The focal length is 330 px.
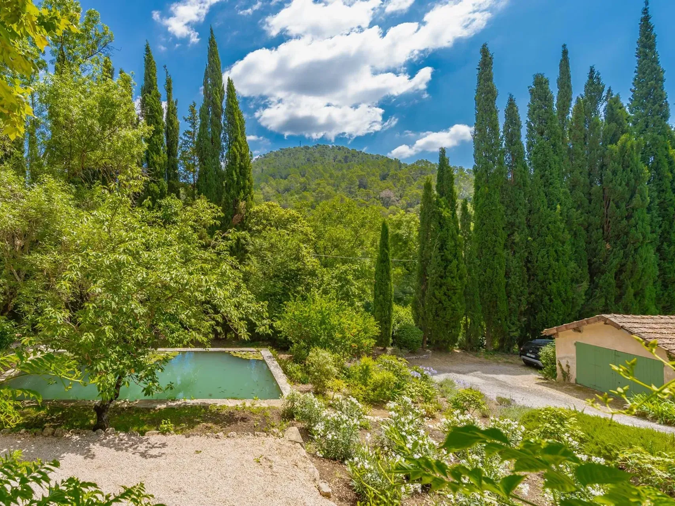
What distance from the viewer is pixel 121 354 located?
535cm

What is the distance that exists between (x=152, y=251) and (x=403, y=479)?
539 cm

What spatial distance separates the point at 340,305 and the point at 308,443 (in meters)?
7.32

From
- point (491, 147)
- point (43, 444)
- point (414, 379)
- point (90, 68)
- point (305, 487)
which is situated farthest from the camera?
point (491, 147)

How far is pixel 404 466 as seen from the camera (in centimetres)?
91

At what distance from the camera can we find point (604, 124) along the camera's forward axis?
1654cm

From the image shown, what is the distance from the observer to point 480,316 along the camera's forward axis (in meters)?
15.0

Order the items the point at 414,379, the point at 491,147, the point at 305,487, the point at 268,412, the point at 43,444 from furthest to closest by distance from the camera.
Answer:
the point at 491,147, the point at 414,379, the point at 268,412, the point at 43,444, the point at 305,487

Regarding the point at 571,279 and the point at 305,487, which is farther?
the point at 571,279

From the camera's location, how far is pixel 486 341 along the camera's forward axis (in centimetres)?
1536

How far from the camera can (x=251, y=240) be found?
15171 mm

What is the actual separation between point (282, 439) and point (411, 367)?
19.1ft

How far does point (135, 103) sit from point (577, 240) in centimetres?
2095

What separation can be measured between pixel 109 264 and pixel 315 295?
7.66 meters

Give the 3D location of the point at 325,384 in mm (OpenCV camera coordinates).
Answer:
(-302, 3197, 8134)

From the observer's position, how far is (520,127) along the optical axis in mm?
16808

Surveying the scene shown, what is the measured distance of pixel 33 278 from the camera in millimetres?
9196

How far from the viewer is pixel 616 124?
1637 centimetres

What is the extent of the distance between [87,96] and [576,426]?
1640 cm

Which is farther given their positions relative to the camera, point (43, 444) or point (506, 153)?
point (506, 153)

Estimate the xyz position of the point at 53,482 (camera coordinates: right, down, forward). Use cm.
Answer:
(-353, 284, 415)

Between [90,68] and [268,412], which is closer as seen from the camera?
[268,412]

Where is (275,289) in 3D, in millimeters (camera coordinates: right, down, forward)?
(-2442, 1452, 13166)
